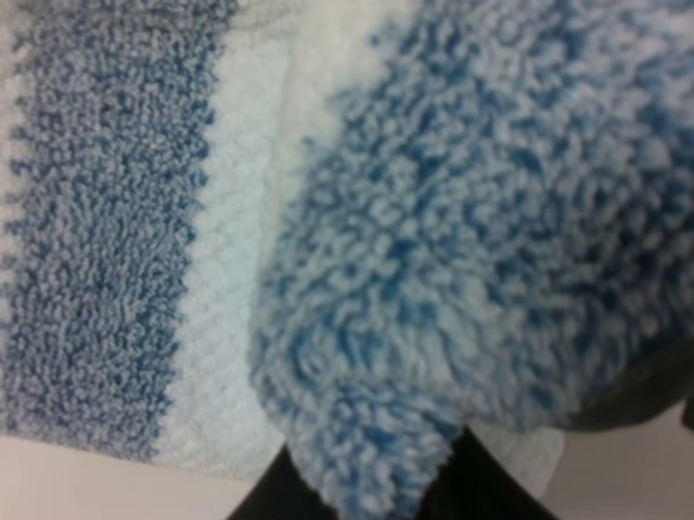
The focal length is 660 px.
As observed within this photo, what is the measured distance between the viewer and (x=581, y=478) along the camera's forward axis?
0.828 ft

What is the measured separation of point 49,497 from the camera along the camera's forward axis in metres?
0.234

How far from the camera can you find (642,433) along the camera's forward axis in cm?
24.9

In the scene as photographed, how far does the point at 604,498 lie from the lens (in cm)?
25.6

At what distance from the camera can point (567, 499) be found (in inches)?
10.03

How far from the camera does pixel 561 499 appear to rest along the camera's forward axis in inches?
10.01

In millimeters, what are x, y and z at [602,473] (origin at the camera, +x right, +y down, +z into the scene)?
(96, 80, 253)

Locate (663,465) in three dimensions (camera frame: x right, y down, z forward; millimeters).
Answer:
(119, 78, 254)

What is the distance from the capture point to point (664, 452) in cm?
25.3

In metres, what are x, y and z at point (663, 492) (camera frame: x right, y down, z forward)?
(0.121, 0.089, 0.258)

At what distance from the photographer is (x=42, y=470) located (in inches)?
9.10

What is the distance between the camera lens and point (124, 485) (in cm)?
23.6
